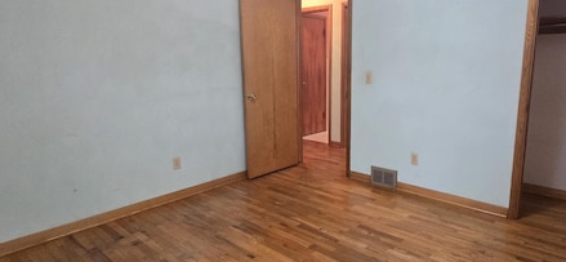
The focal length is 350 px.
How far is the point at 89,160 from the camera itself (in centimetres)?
262

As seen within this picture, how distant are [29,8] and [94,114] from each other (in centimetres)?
74

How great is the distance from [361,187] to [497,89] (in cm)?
145

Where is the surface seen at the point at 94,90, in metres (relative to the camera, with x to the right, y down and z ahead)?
(-1.30, -0.28, 2.58)

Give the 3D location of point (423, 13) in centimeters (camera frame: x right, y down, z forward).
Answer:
(115, -96, 267)

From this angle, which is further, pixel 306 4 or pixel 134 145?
pixel 306 4

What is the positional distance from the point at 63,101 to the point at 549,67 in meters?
3.68

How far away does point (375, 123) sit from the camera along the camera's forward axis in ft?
10.4

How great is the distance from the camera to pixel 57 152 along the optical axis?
8.12ft

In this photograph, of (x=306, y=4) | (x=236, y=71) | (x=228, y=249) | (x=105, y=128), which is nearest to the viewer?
(x=228, y=249)

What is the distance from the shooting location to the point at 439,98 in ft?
8.84

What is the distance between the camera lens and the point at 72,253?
233cm

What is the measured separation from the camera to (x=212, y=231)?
8.25 feet

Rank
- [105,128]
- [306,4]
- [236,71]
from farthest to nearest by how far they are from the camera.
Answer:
[306,4]
[236,71]
[105,128]

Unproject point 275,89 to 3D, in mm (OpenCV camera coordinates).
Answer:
(-62, -434, 3620)

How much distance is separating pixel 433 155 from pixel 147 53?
8.04ft

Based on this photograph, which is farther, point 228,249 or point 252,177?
point 252,177

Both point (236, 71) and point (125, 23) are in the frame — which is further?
point (236, 71)

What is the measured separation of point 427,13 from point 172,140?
2.35 meters

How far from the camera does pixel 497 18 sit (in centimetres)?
230

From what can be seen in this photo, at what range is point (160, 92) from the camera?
290 centimetres

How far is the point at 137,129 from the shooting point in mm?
2828

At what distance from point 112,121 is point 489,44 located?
9.26 ft
